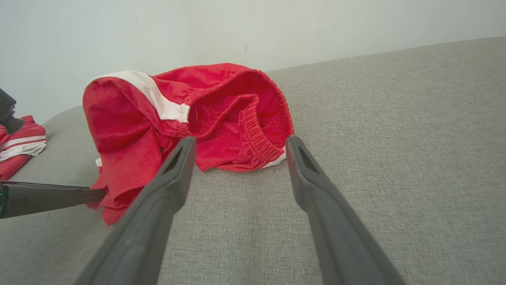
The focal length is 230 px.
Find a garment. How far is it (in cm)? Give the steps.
Location: (211, 111)
Endpoints: (98, 153), (277, 87)
Apparent span = √((277 − 98)² + (153 − 87)²) = 191 px
True span ≈ 20.5 cm
Distance from the camera = focal length × true span / apparent span = 230 × 20.5 / 191 = 24.7 cm
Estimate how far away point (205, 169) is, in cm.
23.5
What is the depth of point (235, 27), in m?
0.544
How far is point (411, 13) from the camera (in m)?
0.478
